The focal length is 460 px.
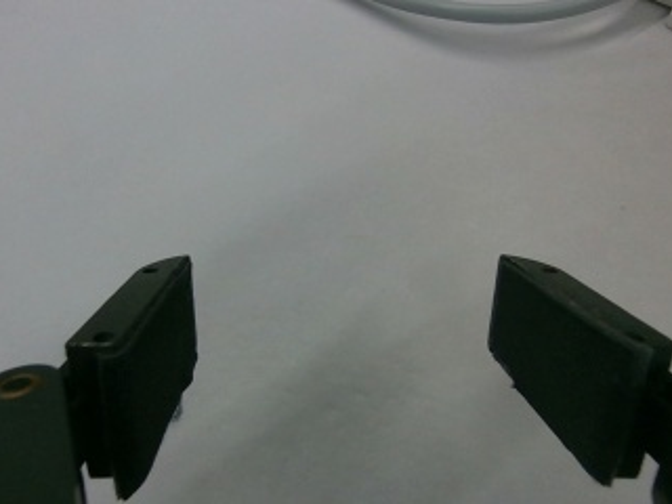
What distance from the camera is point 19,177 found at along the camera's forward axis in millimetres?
183

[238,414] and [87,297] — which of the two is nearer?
[238,414]

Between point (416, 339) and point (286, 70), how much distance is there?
0.13 metres

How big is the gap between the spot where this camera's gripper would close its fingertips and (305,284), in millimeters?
38

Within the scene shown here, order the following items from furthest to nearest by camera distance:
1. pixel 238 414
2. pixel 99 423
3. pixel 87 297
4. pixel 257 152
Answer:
pixel 257 152 → pixel 87 297 → pixel 238 414 → pixel 99 423

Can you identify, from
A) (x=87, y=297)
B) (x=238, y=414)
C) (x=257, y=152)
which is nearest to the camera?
(x=238, y=414)

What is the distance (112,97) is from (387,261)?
5.86 inches

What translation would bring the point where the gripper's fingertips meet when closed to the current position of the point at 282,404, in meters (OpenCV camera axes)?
(-0.018, 0.037, 0.018)

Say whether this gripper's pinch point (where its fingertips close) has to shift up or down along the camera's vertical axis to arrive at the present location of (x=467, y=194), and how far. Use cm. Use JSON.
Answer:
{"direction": "up", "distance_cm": 2.8}

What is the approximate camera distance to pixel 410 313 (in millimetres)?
142

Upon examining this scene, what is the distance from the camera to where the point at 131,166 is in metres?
0.18

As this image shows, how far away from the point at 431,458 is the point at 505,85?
14.3cm

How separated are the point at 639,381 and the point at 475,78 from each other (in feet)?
0.49

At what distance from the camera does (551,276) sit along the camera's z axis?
3.54 inches

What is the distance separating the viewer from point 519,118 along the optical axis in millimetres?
176

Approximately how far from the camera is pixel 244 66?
0.668 ft

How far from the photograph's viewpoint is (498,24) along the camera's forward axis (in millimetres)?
202

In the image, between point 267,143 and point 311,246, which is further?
point 267,143

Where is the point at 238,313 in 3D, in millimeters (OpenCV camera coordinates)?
(-32, 20, 146)

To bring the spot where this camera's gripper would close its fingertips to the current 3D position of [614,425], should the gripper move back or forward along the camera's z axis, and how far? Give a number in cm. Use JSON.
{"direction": "back", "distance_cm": 4.2}

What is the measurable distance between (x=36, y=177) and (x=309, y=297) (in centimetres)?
13.0

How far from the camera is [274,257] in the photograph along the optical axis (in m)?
0.15

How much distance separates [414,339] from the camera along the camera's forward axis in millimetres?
139

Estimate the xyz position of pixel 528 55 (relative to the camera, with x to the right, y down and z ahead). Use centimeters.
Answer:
(7.9, -8.1, 19.2)

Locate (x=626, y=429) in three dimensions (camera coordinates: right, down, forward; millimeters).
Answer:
(43, 26, 70)

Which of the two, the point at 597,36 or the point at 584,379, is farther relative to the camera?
the point at 597,36

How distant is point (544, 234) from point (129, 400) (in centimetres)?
13.4
